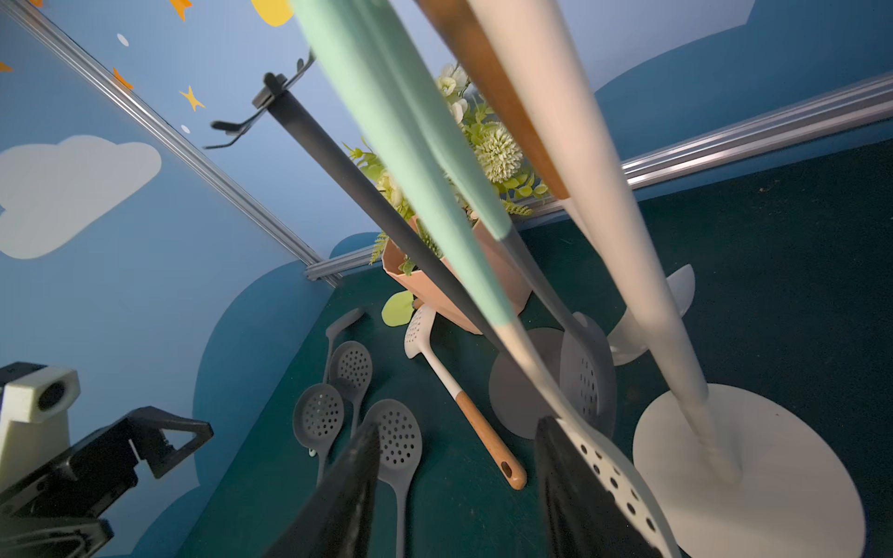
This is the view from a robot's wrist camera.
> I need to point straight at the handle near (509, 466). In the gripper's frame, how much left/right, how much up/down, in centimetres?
6.8 centimetres right, 25.9 centimetres down
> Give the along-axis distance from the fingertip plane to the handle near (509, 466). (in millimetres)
155 millimetres
